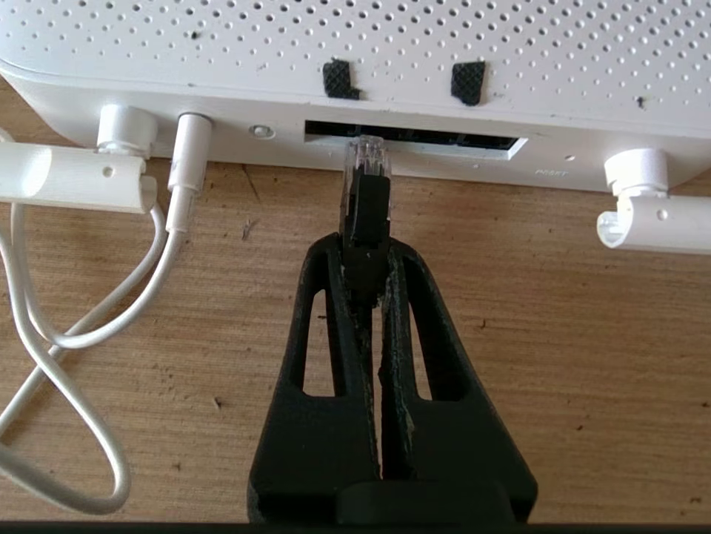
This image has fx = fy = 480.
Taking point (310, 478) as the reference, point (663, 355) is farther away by 0.08 m.
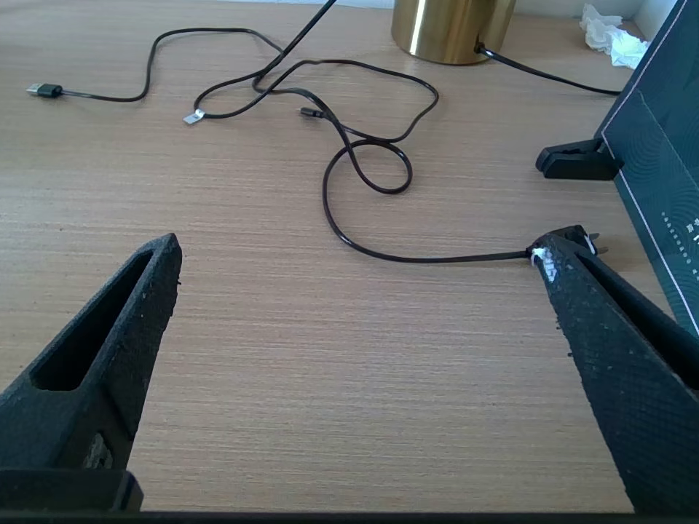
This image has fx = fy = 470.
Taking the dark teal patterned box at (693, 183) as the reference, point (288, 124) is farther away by 0.09 m.
